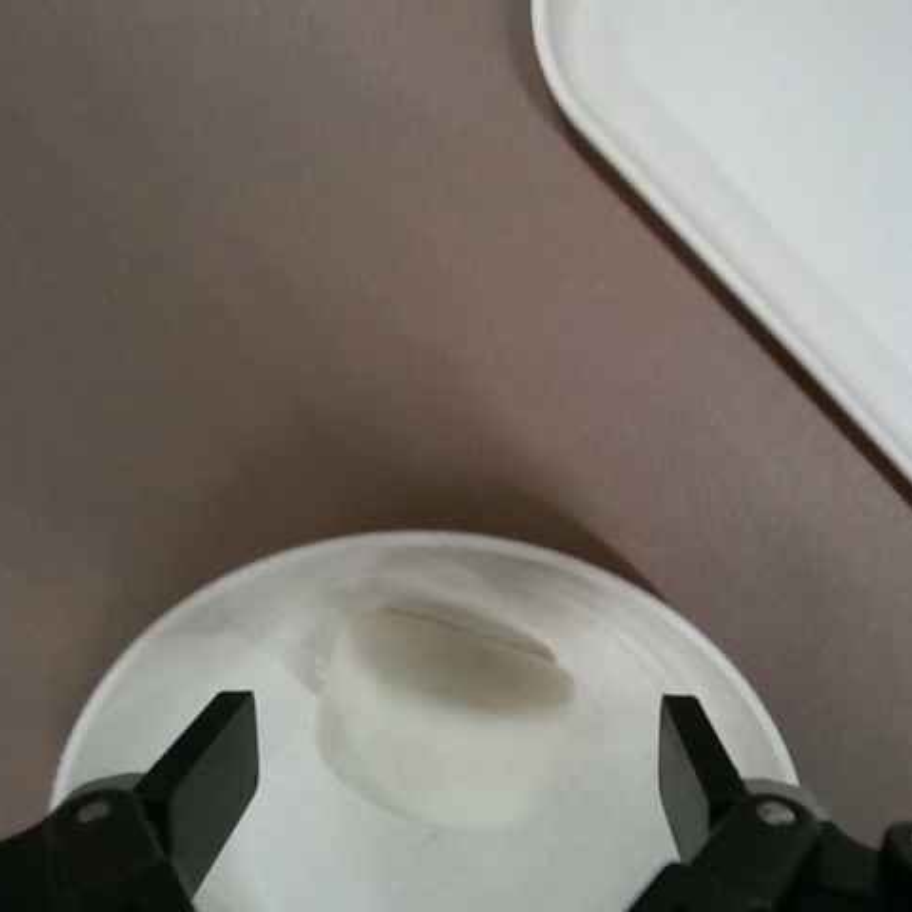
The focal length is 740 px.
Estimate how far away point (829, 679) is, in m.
0.203
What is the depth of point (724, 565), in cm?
19.6
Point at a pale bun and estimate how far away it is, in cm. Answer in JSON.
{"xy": [451, 707], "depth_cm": 19.5}
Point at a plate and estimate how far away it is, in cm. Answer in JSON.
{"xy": [177, 654], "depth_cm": 18.1}
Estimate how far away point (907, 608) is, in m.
0.198
